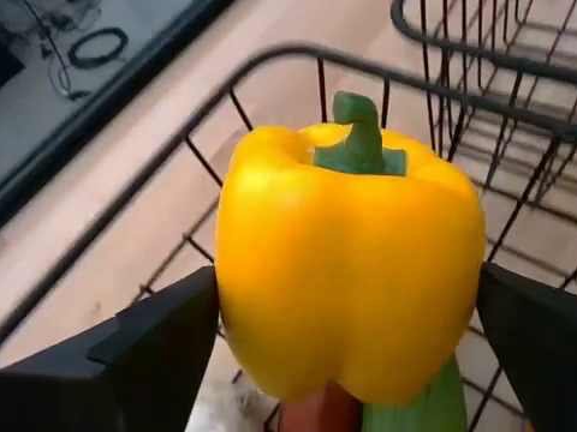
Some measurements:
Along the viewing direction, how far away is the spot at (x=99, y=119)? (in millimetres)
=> approx. 343 millimetres
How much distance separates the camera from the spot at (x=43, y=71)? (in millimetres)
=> approx. 2088 millimetres
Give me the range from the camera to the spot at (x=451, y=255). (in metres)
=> approx. 0.088 metres
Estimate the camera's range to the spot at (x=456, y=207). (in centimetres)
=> approx. 8.9 centimetres
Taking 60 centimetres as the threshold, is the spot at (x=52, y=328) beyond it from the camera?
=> no
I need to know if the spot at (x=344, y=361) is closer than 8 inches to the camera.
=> yes
